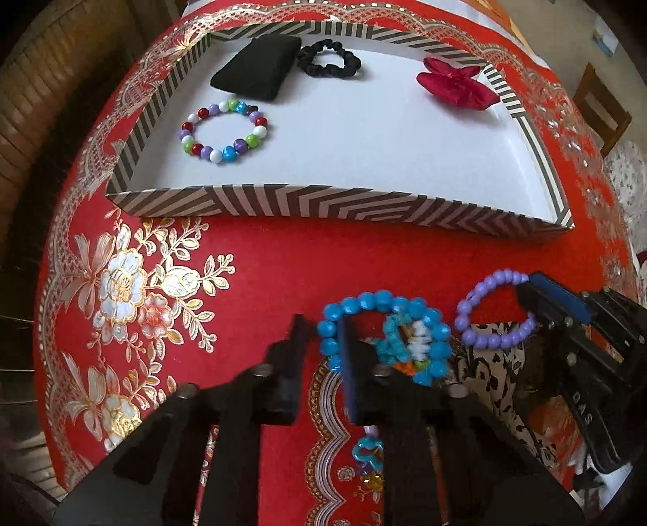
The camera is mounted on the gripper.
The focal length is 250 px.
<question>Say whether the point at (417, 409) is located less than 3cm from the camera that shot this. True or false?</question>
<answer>false</answer>
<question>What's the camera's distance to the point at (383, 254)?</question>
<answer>14.0cm</answer>
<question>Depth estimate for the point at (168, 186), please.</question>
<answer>14.6cm</answer>
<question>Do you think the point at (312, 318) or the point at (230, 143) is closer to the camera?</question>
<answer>the point at (312, 318)</answer>
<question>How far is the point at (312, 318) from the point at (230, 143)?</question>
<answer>13.3cm</answer>
